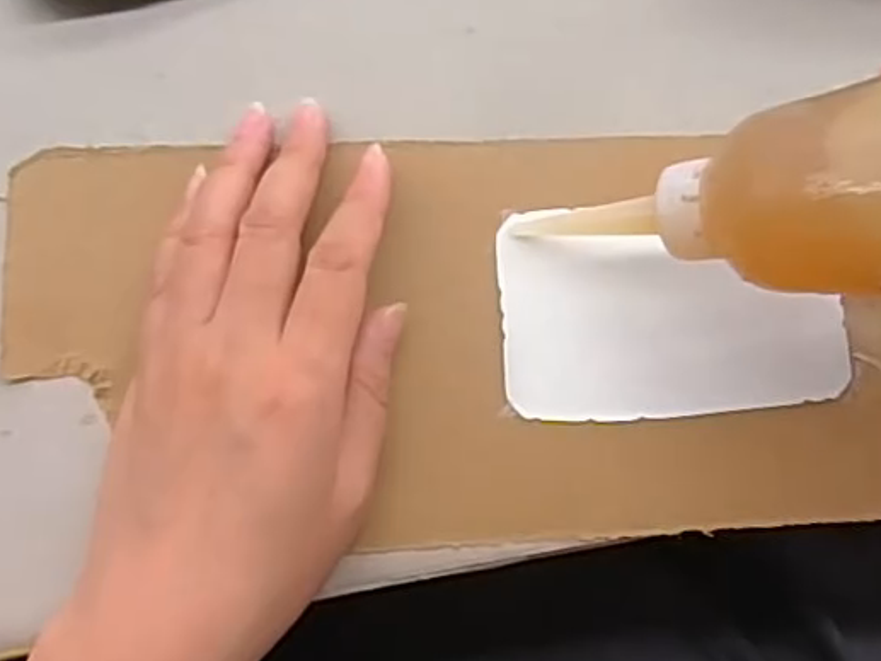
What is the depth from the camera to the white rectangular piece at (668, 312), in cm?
32.5
